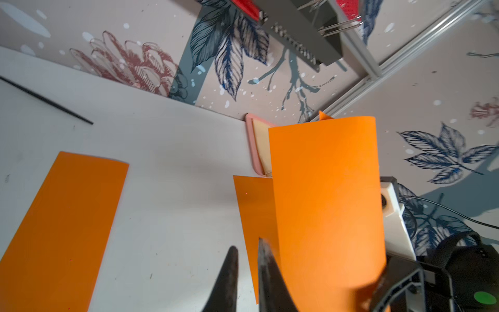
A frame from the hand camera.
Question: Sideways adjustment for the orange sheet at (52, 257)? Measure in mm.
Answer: left: 276 millimeters

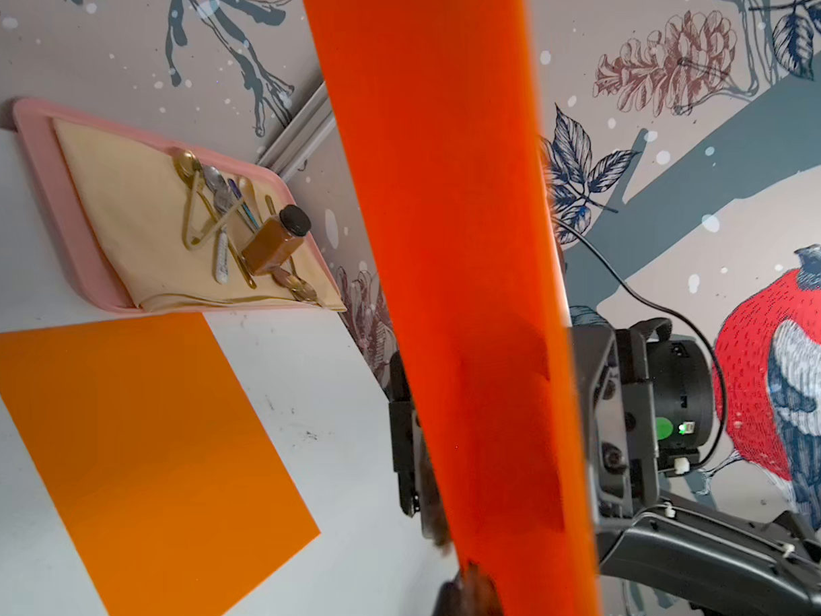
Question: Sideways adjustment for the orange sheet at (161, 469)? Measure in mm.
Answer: left: 287 millimeters

